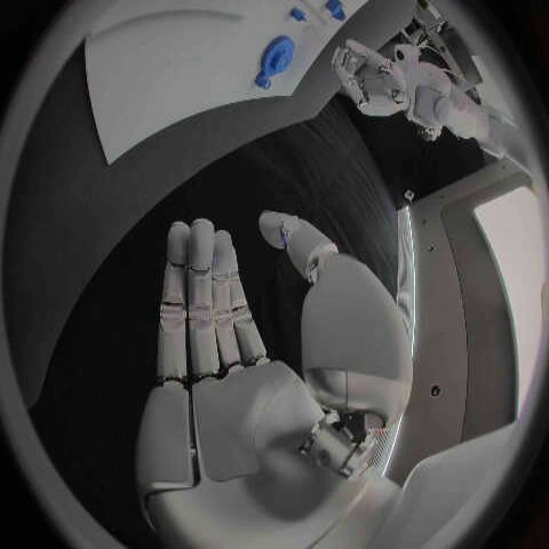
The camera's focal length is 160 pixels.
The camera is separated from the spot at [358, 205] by 115.6 cm.
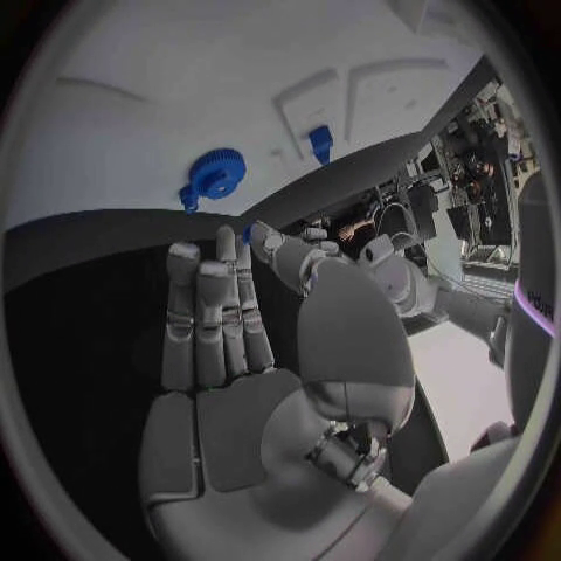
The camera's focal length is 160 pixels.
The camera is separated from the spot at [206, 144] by 10.9 cm.
